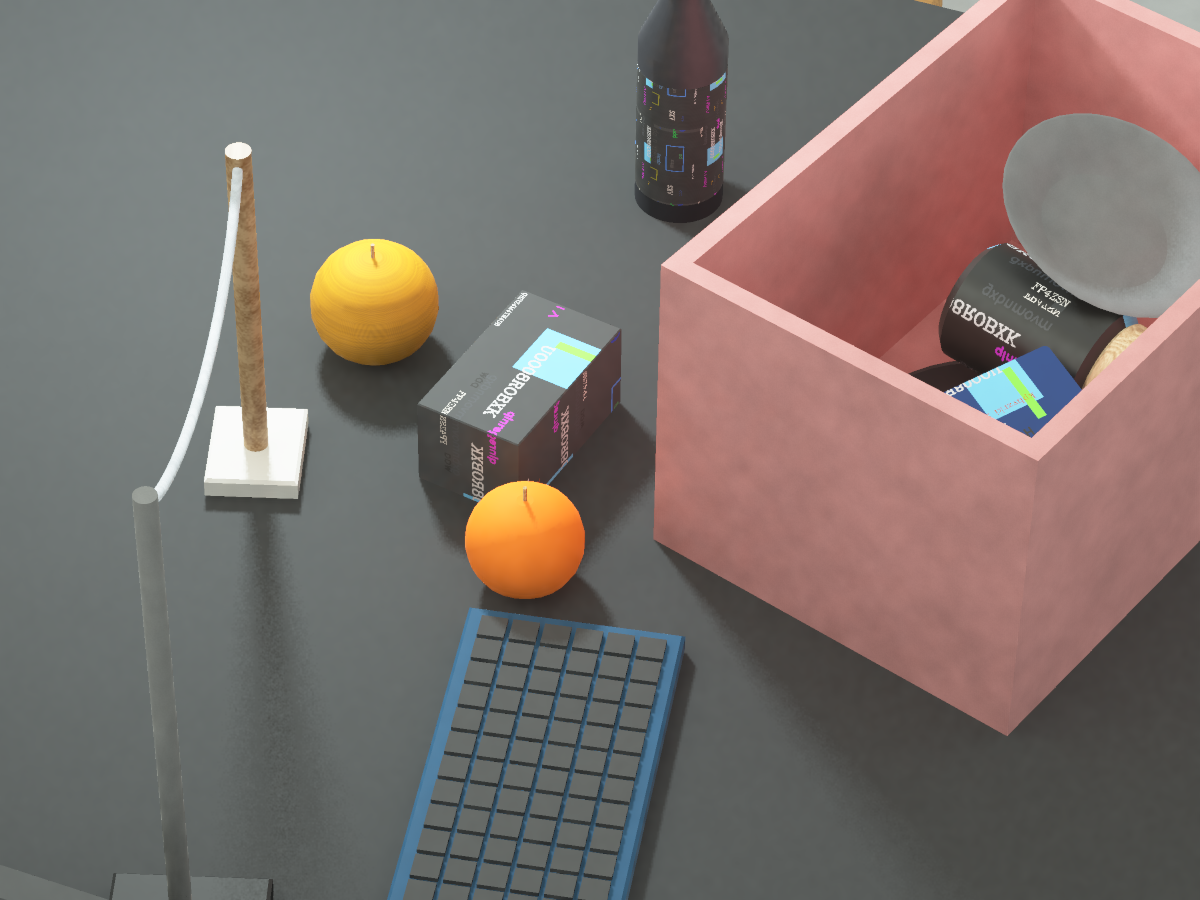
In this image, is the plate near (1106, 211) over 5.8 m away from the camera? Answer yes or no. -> No
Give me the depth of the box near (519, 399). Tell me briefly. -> Approximately 2.56 m.
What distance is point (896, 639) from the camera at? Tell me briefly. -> 2.46 m, roughly.
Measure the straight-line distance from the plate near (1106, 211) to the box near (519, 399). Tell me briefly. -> 0.37 m or so.
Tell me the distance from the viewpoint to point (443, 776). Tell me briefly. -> Roughly 2.40 m from the viewpoint.
